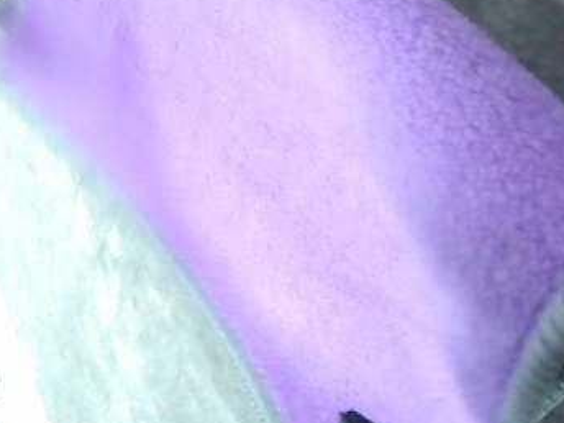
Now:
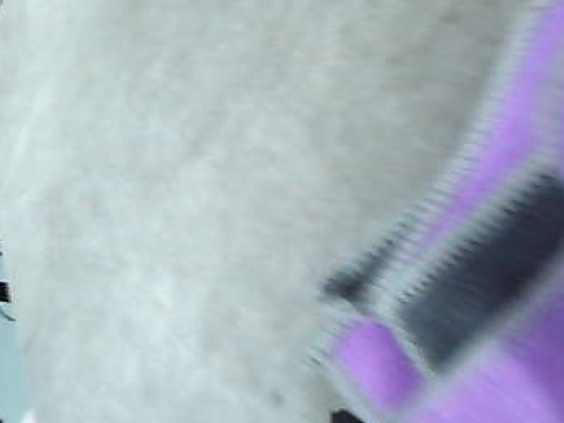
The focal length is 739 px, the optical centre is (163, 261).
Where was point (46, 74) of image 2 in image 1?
out of view
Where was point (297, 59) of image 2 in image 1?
out of view
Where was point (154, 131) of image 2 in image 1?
out of view
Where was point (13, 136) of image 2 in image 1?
out of view
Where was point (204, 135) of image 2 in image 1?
out of view
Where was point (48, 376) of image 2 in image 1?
out of view
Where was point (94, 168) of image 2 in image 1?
out of view
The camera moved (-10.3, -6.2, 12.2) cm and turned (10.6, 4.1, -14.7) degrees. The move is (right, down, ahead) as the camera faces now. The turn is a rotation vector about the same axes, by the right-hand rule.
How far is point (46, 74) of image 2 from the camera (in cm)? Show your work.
Match in image 1: out of view, so can't triangulate
Depth ≈ 48.1 cm
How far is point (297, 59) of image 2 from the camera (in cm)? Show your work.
Match in image 1: out of view, so can't triangulate
Depth ≈ 26.1 cm
